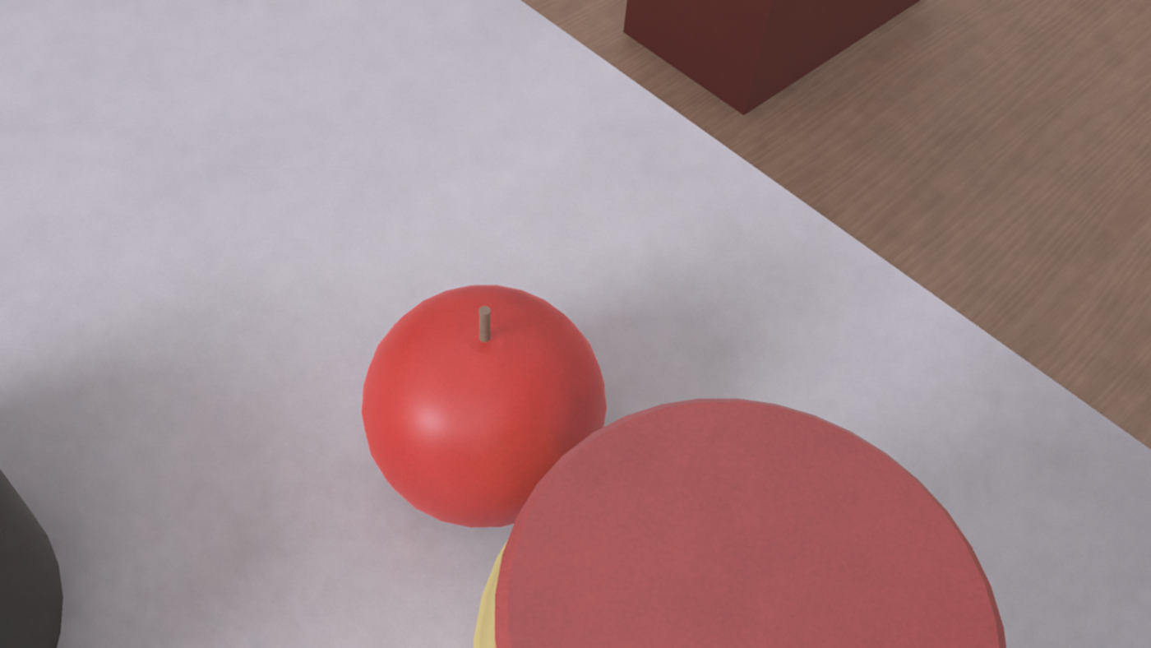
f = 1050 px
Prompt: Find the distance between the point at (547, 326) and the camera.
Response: Around 24.8 cm.

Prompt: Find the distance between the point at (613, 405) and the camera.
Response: Around 29.8 cm.

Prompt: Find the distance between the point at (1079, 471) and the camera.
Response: Around 29.4 cm.

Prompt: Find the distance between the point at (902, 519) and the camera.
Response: Around 17.2 cm.

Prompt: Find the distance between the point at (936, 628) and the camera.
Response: Around 16.1 cm.

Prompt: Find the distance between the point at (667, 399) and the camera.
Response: Around 30.0 cm.

